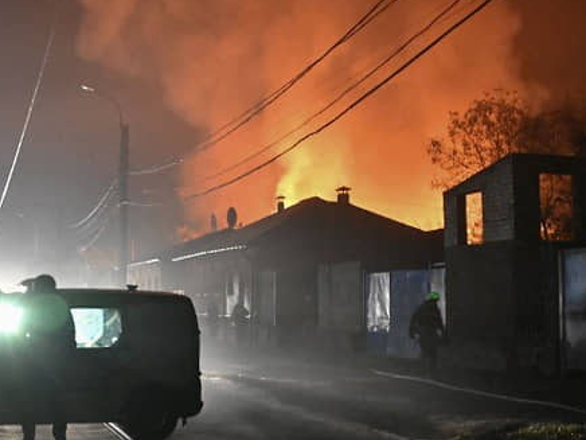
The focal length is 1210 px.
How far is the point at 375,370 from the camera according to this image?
26.6 metres

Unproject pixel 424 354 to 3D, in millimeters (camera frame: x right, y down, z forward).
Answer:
(2661, 2730, 24477)

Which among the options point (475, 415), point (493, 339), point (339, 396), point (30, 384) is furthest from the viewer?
point (493, 339)

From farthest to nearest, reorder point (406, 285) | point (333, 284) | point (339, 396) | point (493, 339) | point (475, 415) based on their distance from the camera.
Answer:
point (333, 284) → point (406, 285) → point (493, 339) → point (339, 396) → point (475, 415)

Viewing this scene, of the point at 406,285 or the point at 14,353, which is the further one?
the point at 406,285

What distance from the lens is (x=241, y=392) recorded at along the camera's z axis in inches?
856

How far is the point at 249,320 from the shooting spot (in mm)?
44549

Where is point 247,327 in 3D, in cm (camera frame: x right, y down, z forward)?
(-162, 389, 4370)

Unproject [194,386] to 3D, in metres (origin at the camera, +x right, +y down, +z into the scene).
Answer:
(-1.11, 1.88, 13.65)

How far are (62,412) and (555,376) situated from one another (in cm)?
1188

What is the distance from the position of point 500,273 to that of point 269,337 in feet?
54.6

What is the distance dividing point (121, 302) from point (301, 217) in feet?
130

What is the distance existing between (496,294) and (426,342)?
2164 millimetres

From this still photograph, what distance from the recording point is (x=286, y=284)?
1791 inches

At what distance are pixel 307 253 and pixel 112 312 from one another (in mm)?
35861

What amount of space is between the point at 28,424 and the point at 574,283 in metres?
11.9

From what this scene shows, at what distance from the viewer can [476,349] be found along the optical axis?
24.9m

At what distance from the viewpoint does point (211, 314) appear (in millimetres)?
48116

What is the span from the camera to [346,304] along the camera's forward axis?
114 feet

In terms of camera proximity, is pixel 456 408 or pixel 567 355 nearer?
pixel 456 408

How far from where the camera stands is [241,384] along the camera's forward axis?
23.8m

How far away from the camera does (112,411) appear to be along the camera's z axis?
13.0 m
